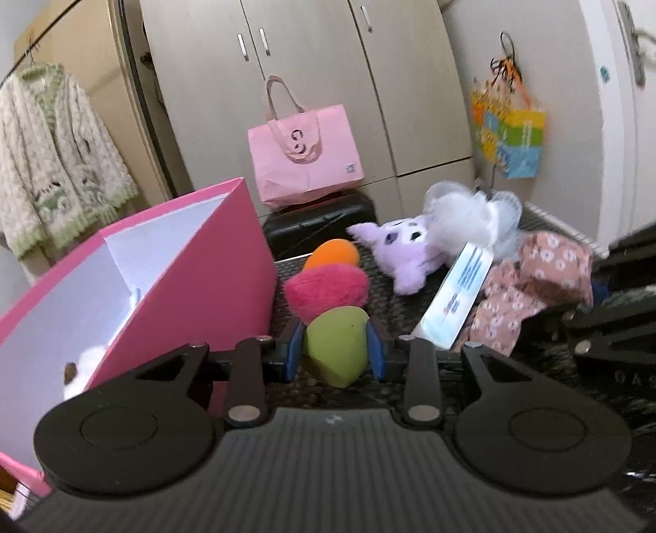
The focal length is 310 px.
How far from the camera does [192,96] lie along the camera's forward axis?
84.0 centimetres

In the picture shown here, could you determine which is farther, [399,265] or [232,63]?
[232,63]

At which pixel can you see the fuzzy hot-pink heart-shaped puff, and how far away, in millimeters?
[326,289], 220 millimeters

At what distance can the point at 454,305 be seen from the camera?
166 mm

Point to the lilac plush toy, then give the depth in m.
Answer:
[400, 254], 0.244 m

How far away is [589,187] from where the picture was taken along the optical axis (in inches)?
20.44

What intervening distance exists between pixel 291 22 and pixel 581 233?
1.066 m

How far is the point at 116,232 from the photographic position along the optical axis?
11.47 inches

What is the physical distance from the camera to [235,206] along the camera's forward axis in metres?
0.231

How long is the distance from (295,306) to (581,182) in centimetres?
74.2

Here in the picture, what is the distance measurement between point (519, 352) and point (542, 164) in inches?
30.55

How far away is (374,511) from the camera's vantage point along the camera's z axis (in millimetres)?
35

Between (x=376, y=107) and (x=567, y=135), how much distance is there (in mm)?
628

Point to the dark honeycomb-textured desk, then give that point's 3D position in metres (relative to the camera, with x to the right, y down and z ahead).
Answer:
[406, 312], at (0.056, 0.043, 0.222)

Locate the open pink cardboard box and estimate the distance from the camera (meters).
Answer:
(197, 287), 0.140 meters

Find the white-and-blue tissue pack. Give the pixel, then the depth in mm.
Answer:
(457, 304), 167 mm

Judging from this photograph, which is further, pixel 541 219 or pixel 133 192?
pixel 133 192

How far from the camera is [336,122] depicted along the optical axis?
86.3 centimetres

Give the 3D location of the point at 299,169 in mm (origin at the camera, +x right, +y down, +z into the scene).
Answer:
(-93, -248, 875)

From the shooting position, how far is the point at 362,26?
0.822 meters

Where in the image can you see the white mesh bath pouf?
(472, 217)

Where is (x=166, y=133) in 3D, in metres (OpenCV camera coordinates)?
(-0.696, -0.509, 1.088)
